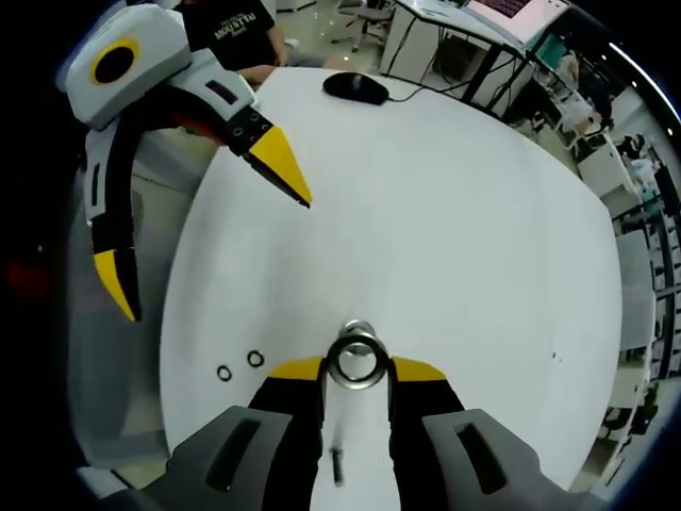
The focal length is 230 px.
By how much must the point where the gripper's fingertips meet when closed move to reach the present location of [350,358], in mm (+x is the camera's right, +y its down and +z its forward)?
(-2, 37, 90)

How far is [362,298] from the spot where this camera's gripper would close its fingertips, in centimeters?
10.9

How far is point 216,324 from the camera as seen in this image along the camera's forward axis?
208 millimetres

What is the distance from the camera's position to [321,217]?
0.248m

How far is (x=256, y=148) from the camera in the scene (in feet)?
0.333

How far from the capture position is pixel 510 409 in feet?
0.697

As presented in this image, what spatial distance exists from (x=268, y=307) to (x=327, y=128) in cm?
25.0

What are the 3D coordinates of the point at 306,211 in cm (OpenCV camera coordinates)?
(-4.7, -5.6, 24.8)

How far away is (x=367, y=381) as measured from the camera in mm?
122

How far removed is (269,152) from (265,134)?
11mm

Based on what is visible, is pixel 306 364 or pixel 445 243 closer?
pixel 306 364

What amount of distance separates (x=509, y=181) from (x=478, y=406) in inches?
13.97

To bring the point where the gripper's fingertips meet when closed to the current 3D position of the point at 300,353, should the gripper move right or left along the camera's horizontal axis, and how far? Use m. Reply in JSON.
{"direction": "left", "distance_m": 0.052}

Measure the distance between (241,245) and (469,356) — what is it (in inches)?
11.66

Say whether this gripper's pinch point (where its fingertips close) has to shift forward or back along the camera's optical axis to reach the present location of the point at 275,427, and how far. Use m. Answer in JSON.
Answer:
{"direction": "back", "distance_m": 0.077}

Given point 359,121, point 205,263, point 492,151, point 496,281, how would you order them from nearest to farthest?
point 205,263 < point 496,281 < point 359,121 < point 492,151

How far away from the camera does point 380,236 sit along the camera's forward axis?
25.0 cm

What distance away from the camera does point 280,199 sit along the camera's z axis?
249 millimetres

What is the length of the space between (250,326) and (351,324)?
0.345ft

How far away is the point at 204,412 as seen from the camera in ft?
0.587

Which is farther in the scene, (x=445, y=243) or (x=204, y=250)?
(x=445, y=243)

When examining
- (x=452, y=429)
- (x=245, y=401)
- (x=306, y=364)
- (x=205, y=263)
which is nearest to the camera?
(x=452, y=429)

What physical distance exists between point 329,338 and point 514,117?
197.5cm

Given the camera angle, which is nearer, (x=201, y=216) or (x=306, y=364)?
(x=306, y=364)

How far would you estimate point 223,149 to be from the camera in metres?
0.260

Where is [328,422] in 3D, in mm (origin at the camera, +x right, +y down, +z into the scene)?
(-22, 171, 196)

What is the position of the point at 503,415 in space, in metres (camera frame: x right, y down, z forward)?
(0.224, 0.223, 0.210)
